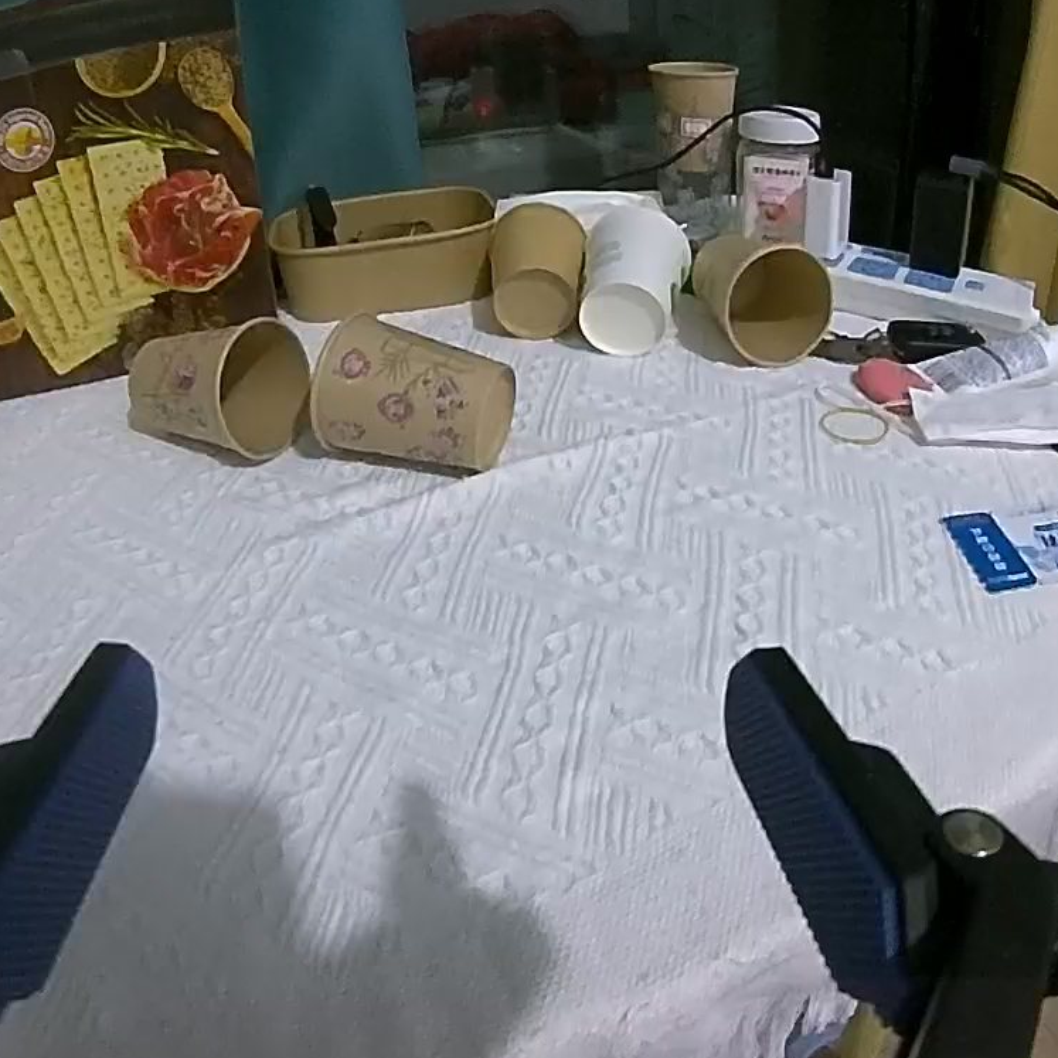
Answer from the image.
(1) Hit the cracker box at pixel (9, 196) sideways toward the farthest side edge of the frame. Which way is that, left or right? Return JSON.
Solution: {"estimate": "right"}
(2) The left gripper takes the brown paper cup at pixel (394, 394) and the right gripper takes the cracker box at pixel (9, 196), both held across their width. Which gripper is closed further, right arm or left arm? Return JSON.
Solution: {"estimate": "left arm"}
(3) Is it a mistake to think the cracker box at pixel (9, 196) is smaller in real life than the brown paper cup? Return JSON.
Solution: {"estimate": "yes"}
